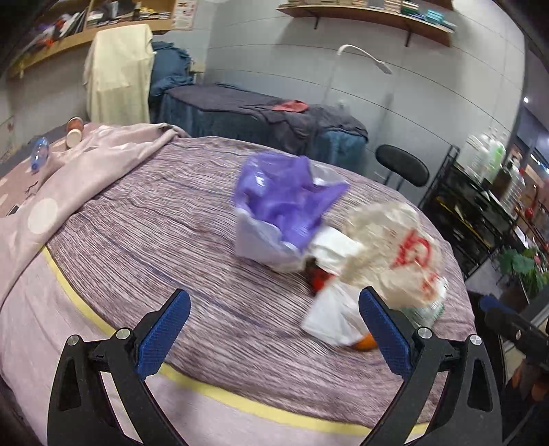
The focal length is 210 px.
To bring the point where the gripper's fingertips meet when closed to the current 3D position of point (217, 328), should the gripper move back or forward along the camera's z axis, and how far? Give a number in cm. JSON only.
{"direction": "forward", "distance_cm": 2.7}

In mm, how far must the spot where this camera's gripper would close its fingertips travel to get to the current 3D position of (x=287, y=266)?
82

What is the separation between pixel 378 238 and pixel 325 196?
0.266ft

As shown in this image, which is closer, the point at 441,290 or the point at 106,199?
the point at 441,290

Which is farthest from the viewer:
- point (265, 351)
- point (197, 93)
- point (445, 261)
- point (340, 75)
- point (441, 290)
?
point (197, 93)

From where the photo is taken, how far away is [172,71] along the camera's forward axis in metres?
1.466

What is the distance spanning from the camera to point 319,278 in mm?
217

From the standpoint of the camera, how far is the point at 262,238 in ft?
0.570

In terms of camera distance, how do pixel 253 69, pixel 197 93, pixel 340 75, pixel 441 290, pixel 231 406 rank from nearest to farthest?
1. pixel 231 406
2. pixel 441 290
3. pixel 340 75
4. pixel 197 93
5. pixel 253 69

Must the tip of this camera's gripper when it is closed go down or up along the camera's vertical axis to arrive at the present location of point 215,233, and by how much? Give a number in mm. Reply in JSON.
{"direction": "up", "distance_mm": 31}

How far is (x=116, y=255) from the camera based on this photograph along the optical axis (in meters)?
0.199

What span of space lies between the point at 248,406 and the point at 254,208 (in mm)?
169

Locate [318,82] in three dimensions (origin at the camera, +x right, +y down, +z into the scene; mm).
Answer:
(300, -1035, 1195)

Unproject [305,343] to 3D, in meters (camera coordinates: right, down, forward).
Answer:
(0.028, 0.105, 0.173)

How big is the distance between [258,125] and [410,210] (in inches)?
27.72

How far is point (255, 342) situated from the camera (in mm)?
154

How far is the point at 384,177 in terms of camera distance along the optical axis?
115.0 centimetres

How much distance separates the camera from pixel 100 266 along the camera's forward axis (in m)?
0.182

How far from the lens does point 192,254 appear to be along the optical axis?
8.72 inches

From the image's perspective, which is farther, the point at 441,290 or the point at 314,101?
the point at 314,101

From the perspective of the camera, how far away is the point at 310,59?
3.740 feet

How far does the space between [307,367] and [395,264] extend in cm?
14.5

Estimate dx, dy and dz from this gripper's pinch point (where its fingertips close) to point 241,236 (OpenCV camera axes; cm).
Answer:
(-2.8, -3.0, 4.5)

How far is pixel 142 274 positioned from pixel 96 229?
13.3cm

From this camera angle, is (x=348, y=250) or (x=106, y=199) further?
(x=106, y=199)

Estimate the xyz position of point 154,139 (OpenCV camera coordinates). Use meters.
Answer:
(-0.325, -0.244, 0.462)

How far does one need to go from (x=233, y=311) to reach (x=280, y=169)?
0.152m
